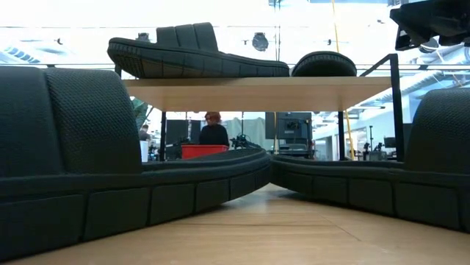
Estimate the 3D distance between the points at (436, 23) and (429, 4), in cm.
2.5
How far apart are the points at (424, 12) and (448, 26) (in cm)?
3.3
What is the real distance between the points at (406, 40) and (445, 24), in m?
0.119
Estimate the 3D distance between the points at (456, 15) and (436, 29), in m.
0.024
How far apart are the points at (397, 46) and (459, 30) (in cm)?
12.1
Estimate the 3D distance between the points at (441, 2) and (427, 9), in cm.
1.7
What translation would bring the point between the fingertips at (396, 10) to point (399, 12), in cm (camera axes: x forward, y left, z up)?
-0.7, 0.1, -0.5
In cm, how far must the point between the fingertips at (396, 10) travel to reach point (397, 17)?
1.2
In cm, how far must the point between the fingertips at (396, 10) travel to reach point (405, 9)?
1.2
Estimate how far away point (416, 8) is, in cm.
30.7
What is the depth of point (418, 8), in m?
0.306
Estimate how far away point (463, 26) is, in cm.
29.4
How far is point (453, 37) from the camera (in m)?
0.336
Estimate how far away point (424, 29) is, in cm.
34.0
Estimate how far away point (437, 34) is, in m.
0.350
